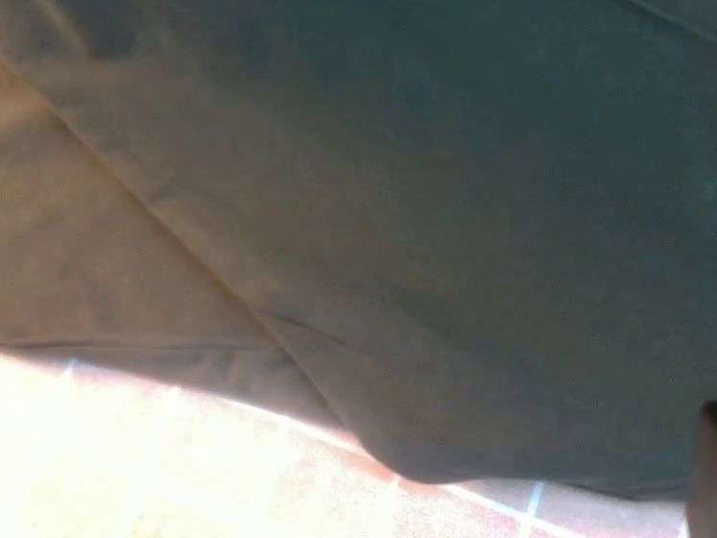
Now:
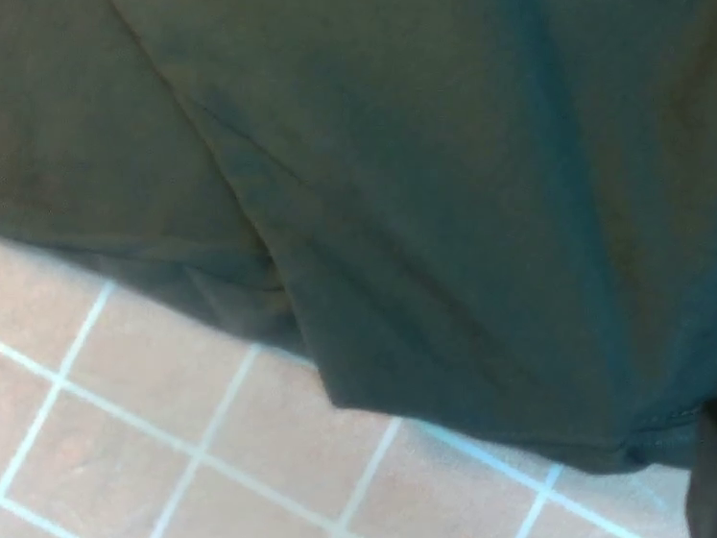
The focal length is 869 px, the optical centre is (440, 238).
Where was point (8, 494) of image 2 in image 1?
out of view
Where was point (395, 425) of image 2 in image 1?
out of view
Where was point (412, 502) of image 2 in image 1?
out of view
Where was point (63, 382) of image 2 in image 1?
out of view
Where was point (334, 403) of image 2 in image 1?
out of view
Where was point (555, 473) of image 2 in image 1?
out of view
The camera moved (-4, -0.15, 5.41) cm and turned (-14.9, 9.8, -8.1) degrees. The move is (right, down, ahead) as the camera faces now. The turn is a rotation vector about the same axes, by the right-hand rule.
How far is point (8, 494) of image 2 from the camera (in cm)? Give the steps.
Same point in image 1: out of view, so can't triangulate
Depth by eye ~ 26.9 cm
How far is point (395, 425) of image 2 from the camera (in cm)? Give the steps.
Same point in image 1: out of view, so can't triangulate
Depth by eye ~ 26.4 cm
